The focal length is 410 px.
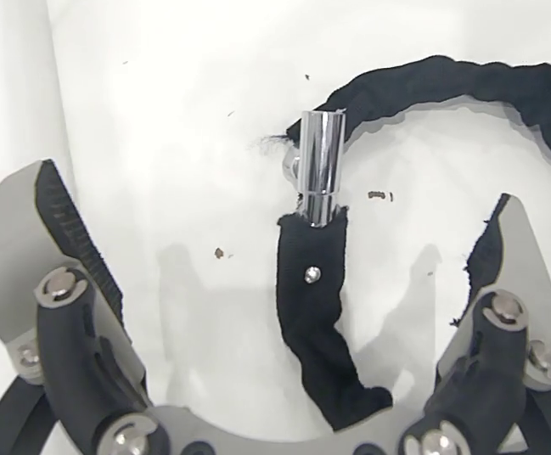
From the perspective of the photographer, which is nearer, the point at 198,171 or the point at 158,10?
the point at 198,171

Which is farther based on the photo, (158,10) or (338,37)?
(158,10)

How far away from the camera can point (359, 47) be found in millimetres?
216

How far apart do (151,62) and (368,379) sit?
20.7 centimetres

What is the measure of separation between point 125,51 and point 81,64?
0.095ft

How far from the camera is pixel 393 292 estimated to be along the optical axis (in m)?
0.185

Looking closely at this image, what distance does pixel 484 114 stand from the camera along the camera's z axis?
196 millimetres

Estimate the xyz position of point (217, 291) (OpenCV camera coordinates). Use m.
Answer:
(-0.027, 0.030, 0.197)

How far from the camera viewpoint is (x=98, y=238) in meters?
0.212

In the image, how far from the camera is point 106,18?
0.815 feet

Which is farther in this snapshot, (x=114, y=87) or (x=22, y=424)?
(x=114, y=87)

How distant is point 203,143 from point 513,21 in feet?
0.605

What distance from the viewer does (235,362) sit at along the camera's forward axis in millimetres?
189

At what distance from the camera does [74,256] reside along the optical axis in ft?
0.317

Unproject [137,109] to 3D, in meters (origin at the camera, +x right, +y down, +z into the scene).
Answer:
(-0.079, -0.067, 0.228)

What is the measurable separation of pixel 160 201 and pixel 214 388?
0.094 meters

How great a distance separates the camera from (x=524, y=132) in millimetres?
191

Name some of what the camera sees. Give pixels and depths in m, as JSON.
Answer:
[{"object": "metal cylinder", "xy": [320, 160], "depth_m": 0.166}]
